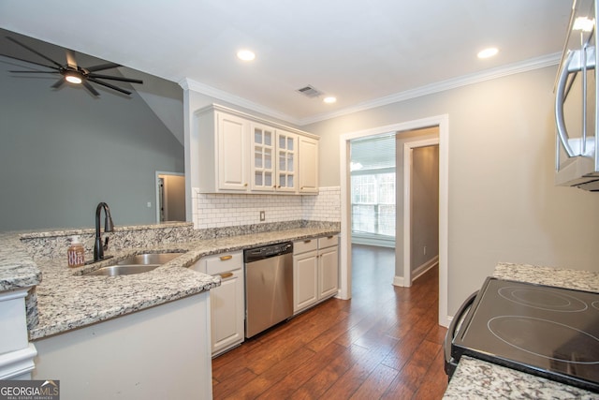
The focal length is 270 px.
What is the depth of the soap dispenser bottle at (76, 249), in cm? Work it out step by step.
Endpoints: (74, 235), (75, 267)
True size ≈ 19.8 cm
Apparent size = sqrt((75 - 74)^2 + (267 - 235)^2) = 32 px
Depth = focal length * true size / apparent size = 270 * 19.8 / 32 = 167.1 cm
